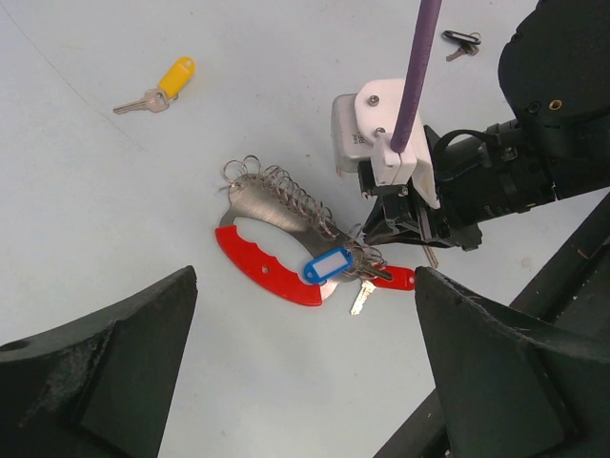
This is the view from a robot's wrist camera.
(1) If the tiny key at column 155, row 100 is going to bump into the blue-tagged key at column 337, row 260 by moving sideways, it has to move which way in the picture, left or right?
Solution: right
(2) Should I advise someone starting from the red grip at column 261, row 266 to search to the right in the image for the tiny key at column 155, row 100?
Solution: no
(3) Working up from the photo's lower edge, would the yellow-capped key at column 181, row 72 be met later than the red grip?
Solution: yes
